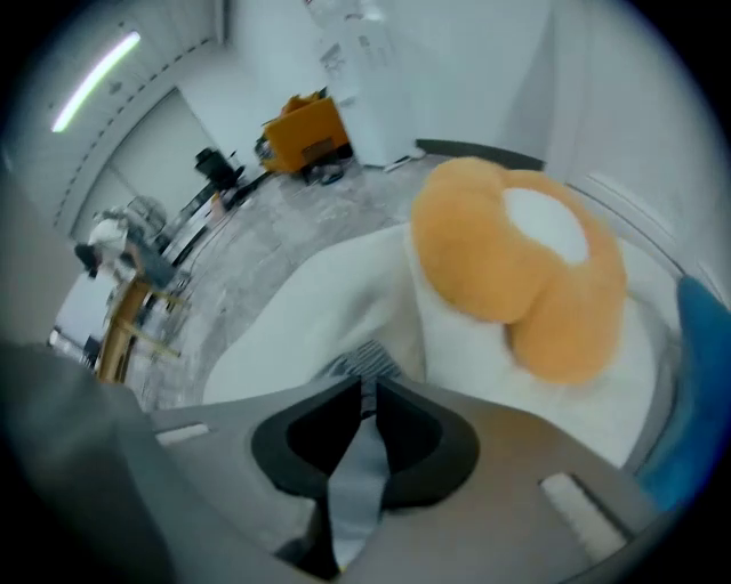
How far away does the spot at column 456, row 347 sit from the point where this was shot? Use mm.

About 148 millimeters

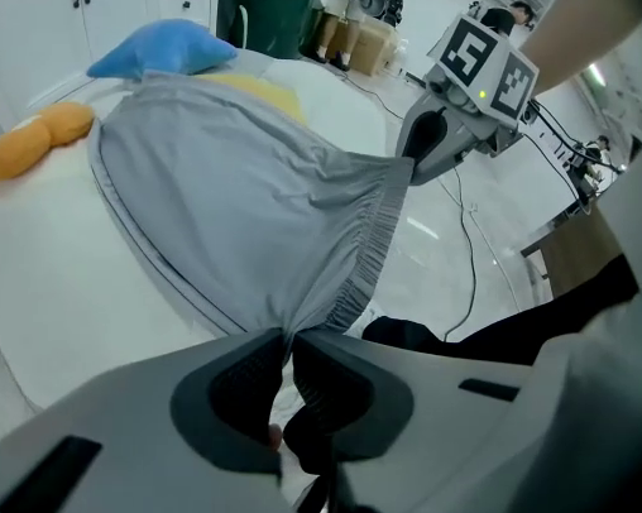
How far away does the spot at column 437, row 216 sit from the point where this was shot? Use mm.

About 723 millimeters

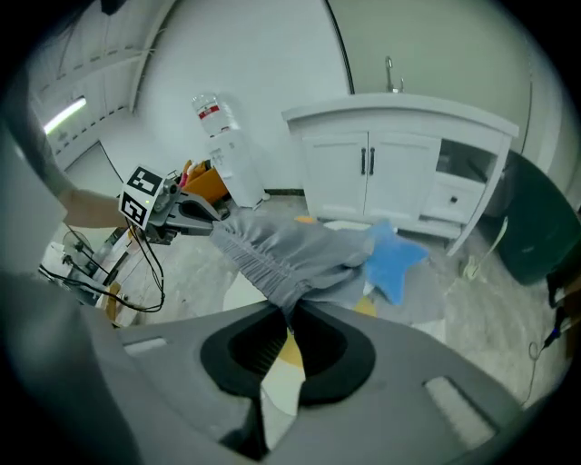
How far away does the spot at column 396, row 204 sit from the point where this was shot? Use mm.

About 559 millimeters

